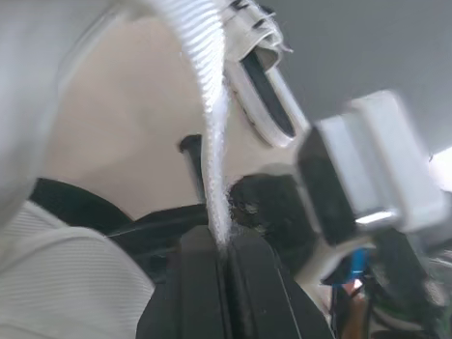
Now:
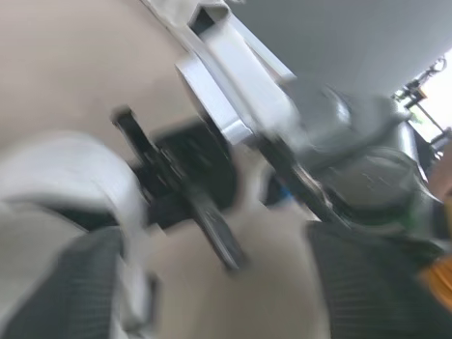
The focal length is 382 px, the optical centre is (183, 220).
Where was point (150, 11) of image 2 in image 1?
hidden
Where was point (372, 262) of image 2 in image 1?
on the gripper
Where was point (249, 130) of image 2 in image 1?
[392, 217]
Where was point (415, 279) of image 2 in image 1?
on the gripper
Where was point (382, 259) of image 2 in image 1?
on the gripper
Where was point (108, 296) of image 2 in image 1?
on the gripper
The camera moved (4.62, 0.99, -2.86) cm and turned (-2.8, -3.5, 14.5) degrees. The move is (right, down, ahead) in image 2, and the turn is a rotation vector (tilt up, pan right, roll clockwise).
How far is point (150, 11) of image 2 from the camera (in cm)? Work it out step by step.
Match in image 1: hidden, so can't triangulate
Estimated depth ≈ 47.6 cm
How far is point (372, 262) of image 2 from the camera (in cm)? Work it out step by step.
Match in image 1: it moves with the camera, so can't triangulate
Estimated depth ≈ 7.7 cm
